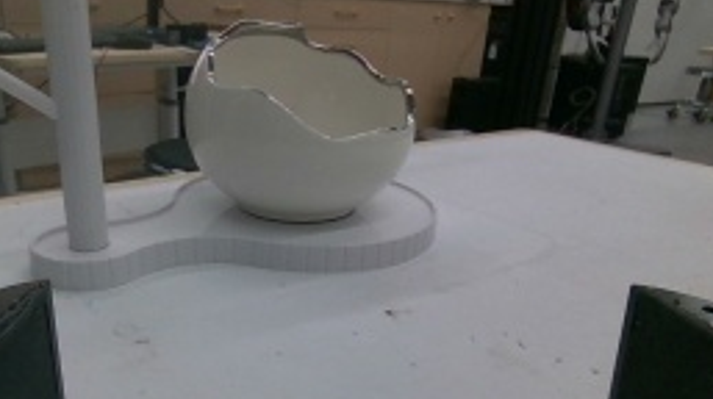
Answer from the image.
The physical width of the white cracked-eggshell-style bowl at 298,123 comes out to 12.2 centimeters.
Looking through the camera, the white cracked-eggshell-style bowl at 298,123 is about 30.1 centimeters away.
